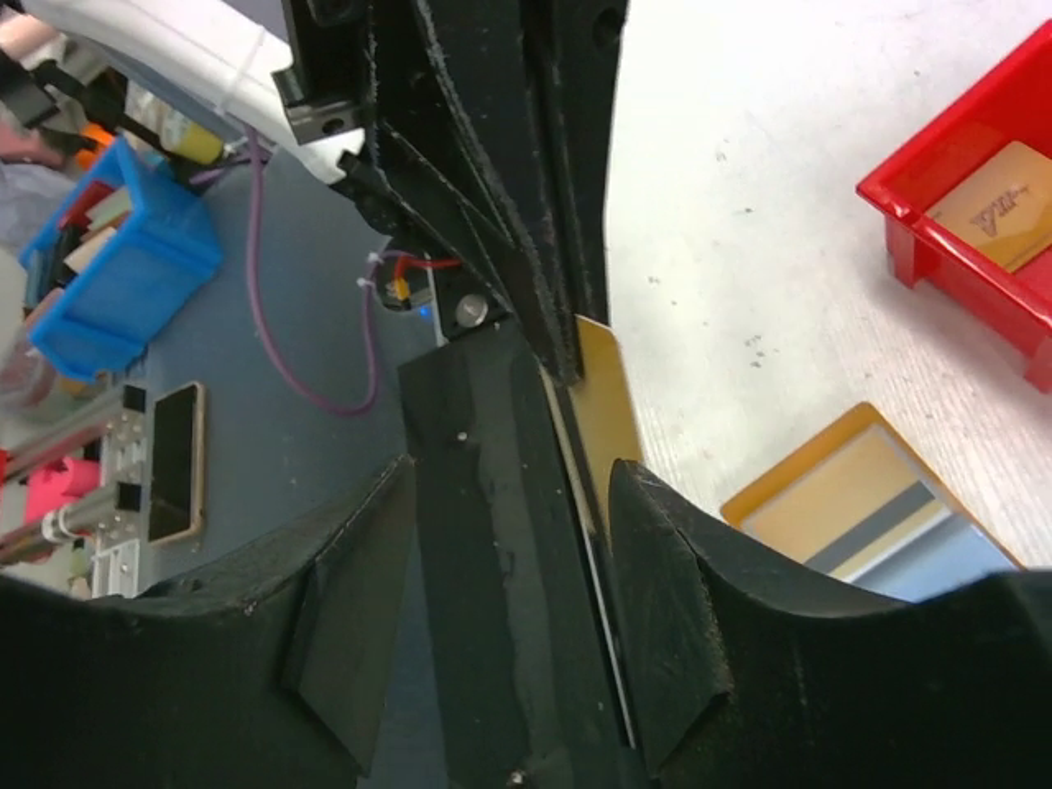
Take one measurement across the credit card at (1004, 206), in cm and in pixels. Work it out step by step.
True span ≈ 5.9 cm
Edge pixels: (975, 170), (1041, 250)
Span in the image = √((1041 − 975)² + (250 − 170)²) = 104 px
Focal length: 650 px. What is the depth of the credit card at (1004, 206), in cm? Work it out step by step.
Depth = focal length × true span ÷ span in the image = 650 × 5.9 ÷ 104 = 36.9 cm
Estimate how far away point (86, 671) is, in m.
0.04
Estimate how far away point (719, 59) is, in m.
0.50
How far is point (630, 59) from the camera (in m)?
0.54
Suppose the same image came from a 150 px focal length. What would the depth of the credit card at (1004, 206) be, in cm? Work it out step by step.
Depth = focal length × true span ÷ span in the image = 150 × 5.9 ÷ 104 = 8.5 cm
